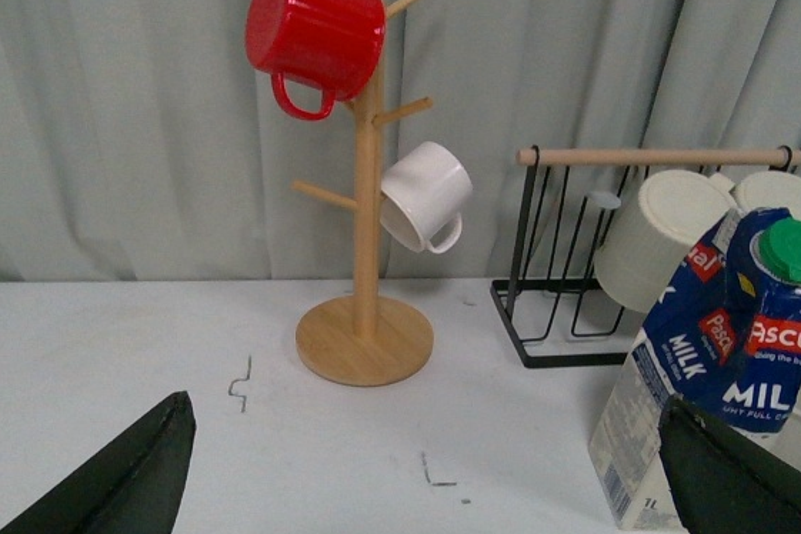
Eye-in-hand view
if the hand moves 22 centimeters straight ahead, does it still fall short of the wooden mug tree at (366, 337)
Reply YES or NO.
YES
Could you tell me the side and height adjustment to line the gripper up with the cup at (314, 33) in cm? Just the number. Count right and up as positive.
[-3.8, 2.6]
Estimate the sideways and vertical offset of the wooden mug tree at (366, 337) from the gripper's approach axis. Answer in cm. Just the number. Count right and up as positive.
[-0.6, -23.5]
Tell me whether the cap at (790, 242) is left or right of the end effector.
right
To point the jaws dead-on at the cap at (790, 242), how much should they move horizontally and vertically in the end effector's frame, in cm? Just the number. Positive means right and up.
[19.6, -5.1]
